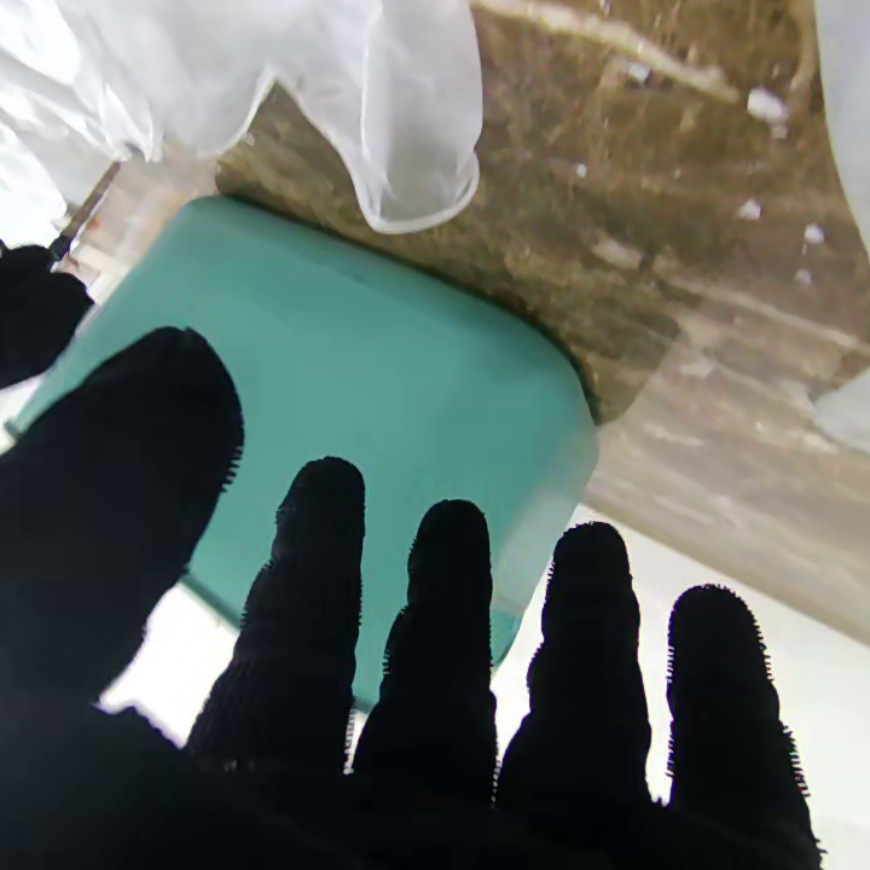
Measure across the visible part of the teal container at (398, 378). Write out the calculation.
True size ≈ 14.3 cm
Edges: (214, 607), (427, 277)
Apparent size = √((427 − 214)² + (607 − 277)²) = 393 px
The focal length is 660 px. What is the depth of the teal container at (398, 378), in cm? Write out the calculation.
Depth = focal length × true size / apparent size = 660 × 14.3 / 393 = 24.0 cm
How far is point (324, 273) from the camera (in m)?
0.268
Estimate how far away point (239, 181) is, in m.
0.284
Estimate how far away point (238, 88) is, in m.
0.166
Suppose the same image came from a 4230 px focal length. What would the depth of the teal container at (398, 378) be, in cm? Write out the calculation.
Depth = focal length × true size / apparent size = 4230 × 14.3 / 393 = 153.9 cm
